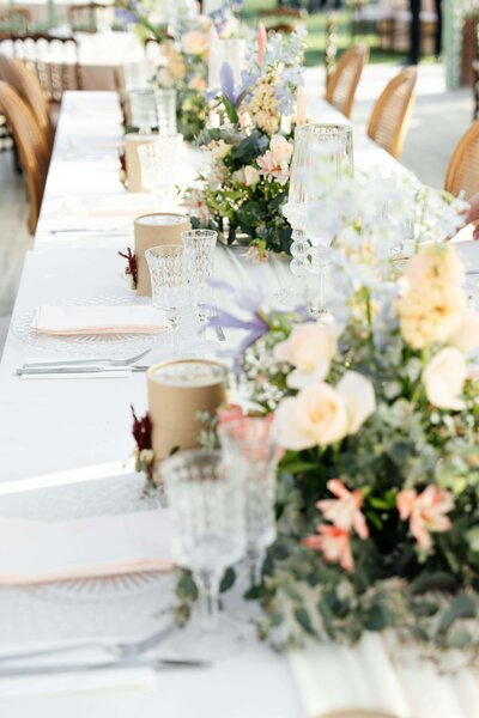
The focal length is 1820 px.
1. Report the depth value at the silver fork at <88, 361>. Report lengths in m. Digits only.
3.10
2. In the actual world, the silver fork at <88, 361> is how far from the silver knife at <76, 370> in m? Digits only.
0.04
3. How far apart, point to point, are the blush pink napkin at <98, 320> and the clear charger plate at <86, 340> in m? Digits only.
0.08
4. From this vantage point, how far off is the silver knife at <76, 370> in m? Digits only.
3.06
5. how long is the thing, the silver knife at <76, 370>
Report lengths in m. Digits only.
0.22
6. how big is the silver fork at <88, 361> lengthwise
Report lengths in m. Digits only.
0.22
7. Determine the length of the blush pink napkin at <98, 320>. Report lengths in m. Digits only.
0.23
